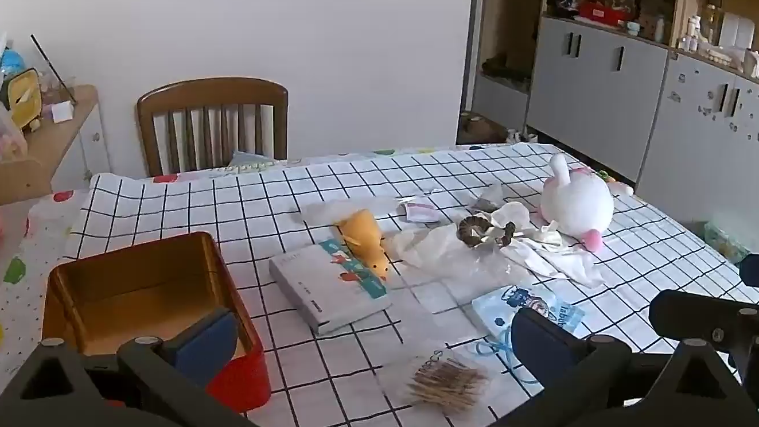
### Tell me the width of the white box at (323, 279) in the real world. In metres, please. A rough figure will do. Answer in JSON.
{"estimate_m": 0.09}

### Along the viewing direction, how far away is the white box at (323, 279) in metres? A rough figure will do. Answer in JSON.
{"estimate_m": 0.43}

